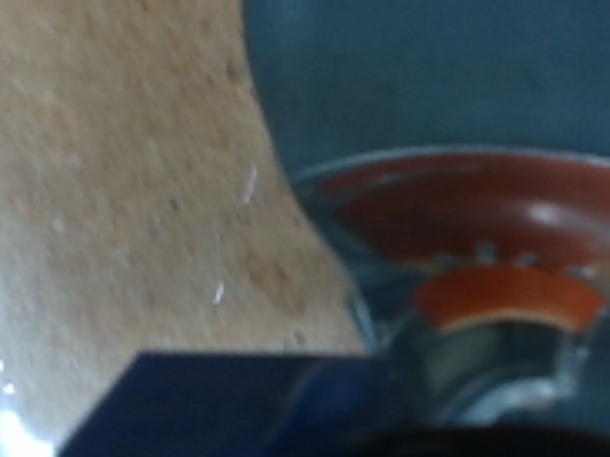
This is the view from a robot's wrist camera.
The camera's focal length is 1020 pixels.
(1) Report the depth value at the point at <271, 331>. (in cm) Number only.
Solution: 24.7
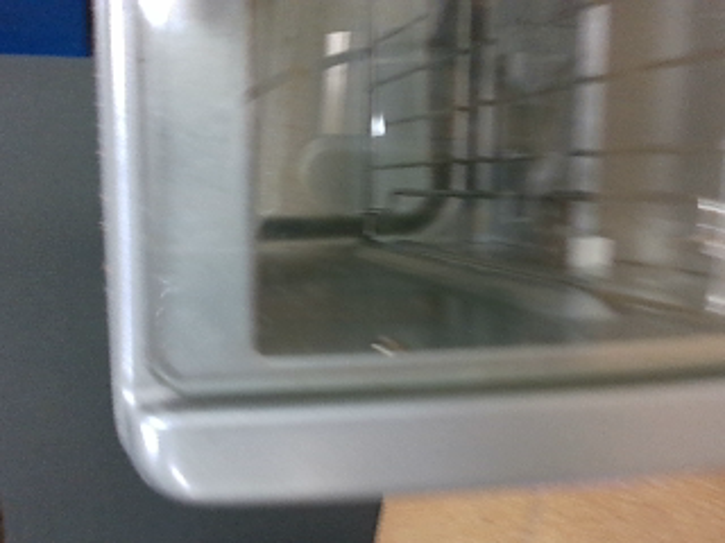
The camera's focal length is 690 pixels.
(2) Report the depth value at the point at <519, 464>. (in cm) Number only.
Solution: 12.7
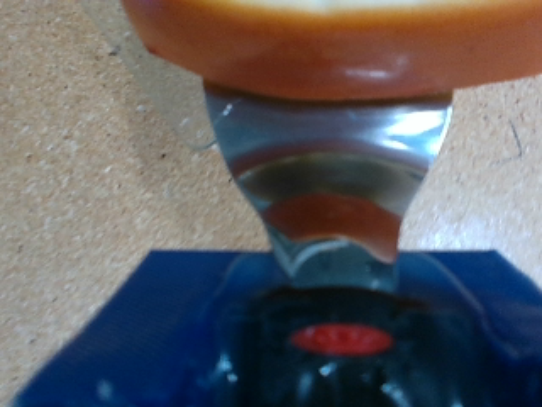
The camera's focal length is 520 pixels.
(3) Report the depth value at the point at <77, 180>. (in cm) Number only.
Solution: 24.6
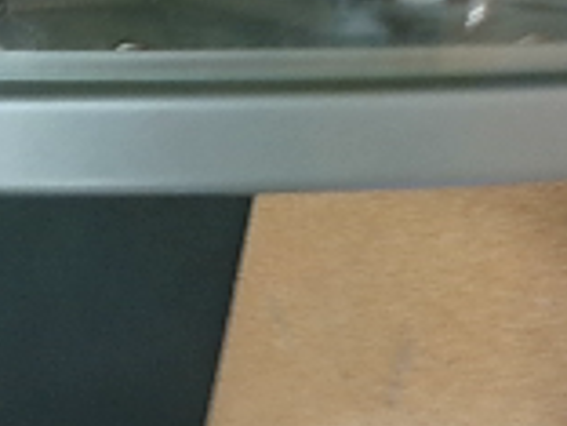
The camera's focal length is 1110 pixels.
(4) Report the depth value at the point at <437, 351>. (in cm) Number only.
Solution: 51.1
